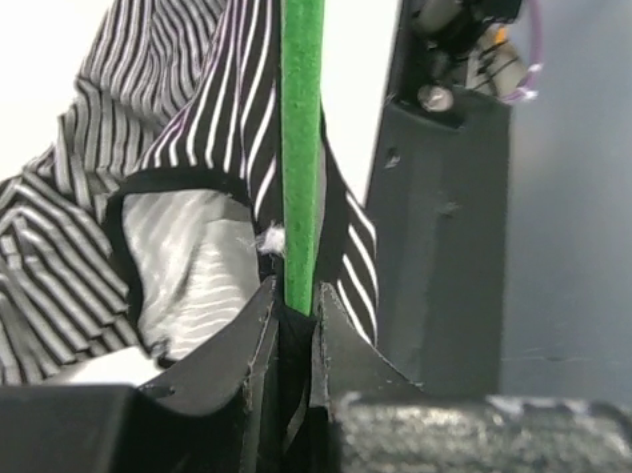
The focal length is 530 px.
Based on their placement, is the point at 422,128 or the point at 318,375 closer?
the point at 318,375

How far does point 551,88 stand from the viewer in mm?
544

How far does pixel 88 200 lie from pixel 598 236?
44.1cm

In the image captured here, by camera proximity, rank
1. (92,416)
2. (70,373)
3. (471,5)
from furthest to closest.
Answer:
(471,5) → (70,373) → (92,416)

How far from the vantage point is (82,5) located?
39.7 cm

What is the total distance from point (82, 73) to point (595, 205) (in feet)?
1.518

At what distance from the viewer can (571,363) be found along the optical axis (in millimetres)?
430

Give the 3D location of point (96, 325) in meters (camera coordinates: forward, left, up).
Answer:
(0.295, 0.124, -0.050)

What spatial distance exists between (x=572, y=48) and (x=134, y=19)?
47.3 centimetres

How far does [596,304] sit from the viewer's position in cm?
46.1

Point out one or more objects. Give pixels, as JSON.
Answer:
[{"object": "green hanger", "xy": [302, 67]}]

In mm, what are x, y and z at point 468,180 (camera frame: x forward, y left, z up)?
(462, -135, 49)

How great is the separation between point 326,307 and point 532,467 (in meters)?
0.087

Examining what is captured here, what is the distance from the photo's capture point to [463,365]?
39.6 cm

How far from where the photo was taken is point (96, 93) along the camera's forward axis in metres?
0.343

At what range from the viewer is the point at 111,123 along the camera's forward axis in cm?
33.7

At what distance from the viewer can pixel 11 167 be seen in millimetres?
339

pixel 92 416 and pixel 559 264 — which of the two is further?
pixel 559 264
